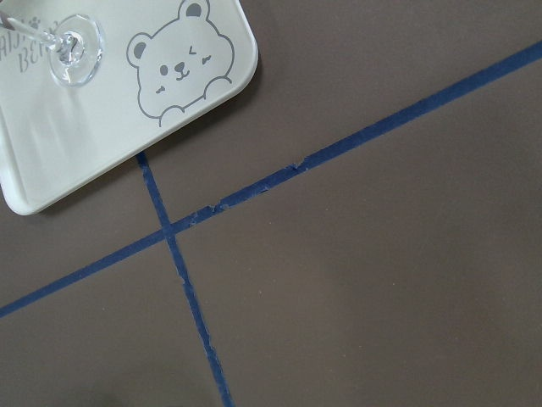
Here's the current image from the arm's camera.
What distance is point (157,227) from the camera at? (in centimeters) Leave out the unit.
35.4
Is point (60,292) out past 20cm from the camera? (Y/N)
Y.
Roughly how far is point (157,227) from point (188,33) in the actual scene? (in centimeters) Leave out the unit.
17.2
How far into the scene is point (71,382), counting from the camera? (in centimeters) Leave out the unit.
39.3
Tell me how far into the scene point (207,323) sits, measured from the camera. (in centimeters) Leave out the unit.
33.5
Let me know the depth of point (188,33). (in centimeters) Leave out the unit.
33.9
